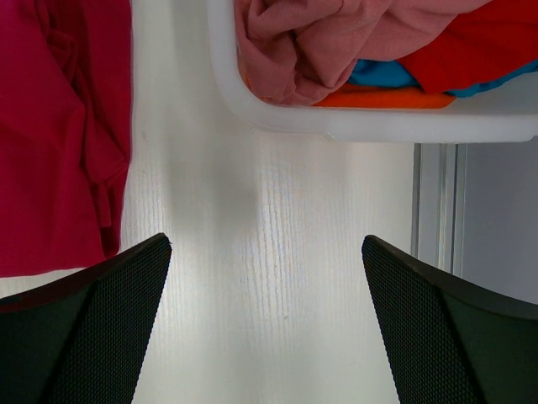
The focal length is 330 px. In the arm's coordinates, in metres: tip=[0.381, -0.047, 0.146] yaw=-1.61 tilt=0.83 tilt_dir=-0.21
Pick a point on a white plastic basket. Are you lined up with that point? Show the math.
White plastic basket: pixel (501, 114)
Going straight down, the gripper lands at: (238, 213)
Error right in the picture ~ 0.153 m
Error up in the picture ~ 0.069 m
Picture right, in the arm's axes = (cos(yaw), sin(yaw)) = (cos(-1.61), sin(-1.61)) = (-0.039, -0.999)
Picture up, in the arm's axes = (-sin(yaw), cos(yaw)) = (0.999, -0.039)
Move = error right * picture right + error up * picture up = 0.153 * (-0.039, -0.999) + 0.069 * (0.999, -0.039) = (0.063, -0.156) m
Goal = tip + move = (0.381, -0.047) + (0.063, -0.156) = (0.444, -0.203) m
Length of the move = sqrt(0.063**2 + (-0.156)**2) = 0.168 m
Lined up (within 0.02 m)? 0.168 >= 0.02, so no
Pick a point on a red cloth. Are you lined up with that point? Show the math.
Red cloth: pixel (488, 42)
Going straight down, the gripper lands at: (238, 213)
Error right in the picture ~ 0.144 m
Error up in the picture ~ 0.112 m
Picture right, in the arm's axes = (cos(yaw), sin(yaw)) = (cos(-1.61), sin(-1.61)) = (-0.039, -0.999)
Picture up, in the arm's axes = (-sin(yaw), cos(yaw)) = (0.999, -0.039)
Move = error right * picture right + error up * picture up = 0.144 * (-0.039, -0.999) + 0.112 * (0.999, -0.039) = (0.106, -0.148) m
Goal = tip + move = (0.381, -0.047) + (0.106, -0.148) = (0.487, -0.195) m
Length of the move = sqrt(0.106**2 + (-0.148)**2) = 0.182 m
Lined up (within 0.02 m)? 0.182 >= 0.02, so no
